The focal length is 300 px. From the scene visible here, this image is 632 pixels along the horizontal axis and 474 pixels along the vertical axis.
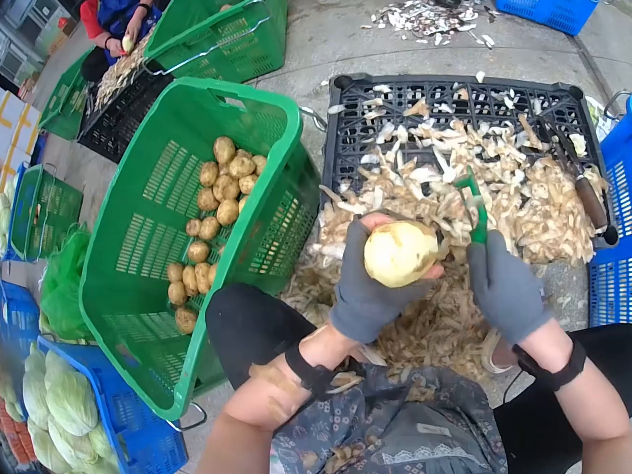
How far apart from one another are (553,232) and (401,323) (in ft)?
1.28

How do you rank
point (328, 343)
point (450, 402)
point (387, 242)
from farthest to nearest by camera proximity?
point (450, 402), point (328, 343), point (387, 242)

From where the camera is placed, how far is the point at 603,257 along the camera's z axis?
472mm

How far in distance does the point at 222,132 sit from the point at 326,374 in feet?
2.44

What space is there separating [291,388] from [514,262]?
27.0 cm

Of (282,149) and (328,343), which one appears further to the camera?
(282,149)

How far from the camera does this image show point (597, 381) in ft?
0.56

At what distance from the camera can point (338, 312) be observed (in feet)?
0.94

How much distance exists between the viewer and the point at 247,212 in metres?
0.46

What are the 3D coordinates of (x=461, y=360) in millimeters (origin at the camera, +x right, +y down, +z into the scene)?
(343, 315, 623)

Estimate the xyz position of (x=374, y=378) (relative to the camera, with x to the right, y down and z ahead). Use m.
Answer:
(0.102, 0.282, 0.532)

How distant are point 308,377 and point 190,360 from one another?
0.27 m

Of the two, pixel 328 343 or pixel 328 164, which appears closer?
pixel 328 343

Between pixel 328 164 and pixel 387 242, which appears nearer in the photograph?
pixel 387 242

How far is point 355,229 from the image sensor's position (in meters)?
0.26

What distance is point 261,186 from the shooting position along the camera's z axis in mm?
461

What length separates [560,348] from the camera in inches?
8.06

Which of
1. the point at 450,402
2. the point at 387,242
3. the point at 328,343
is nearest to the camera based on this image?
the point at 387,242

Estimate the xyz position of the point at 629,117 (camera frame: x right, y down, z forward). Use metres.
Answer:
(0.622, -0.257, 0.308)

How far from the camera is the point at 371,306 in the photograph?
26.7cm

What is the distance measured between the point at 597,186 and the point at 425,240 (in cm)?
45.0

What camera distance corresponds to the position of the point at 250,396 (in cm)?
29.4

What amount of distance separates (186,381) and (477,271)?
19.30 inches
